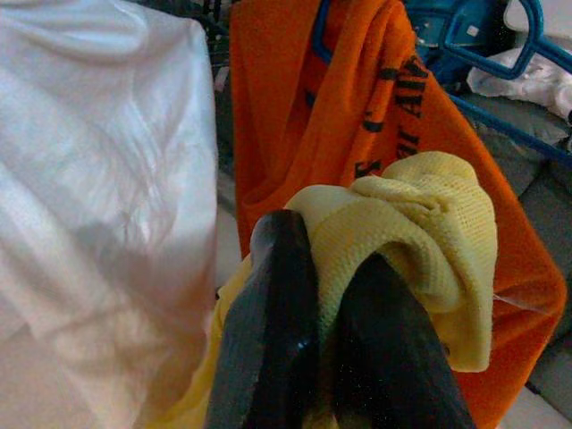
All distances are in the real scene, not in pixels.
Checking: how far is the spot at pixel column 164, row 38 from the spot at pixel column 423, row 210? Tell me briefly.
About 23.6 cm apart.
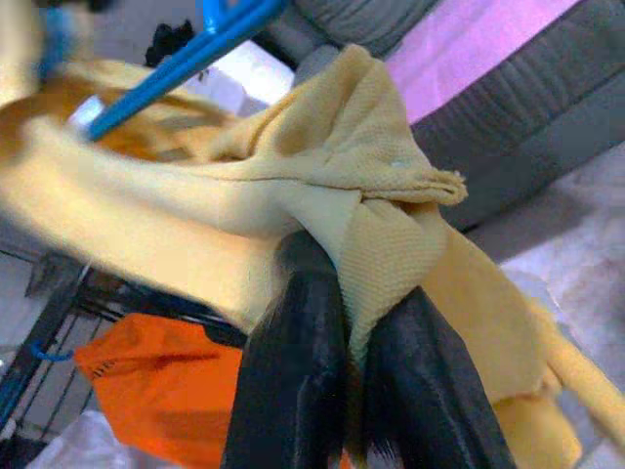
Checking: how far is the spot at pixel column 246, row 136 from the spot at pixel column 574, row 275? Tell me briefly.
About 83.8 cm apart.
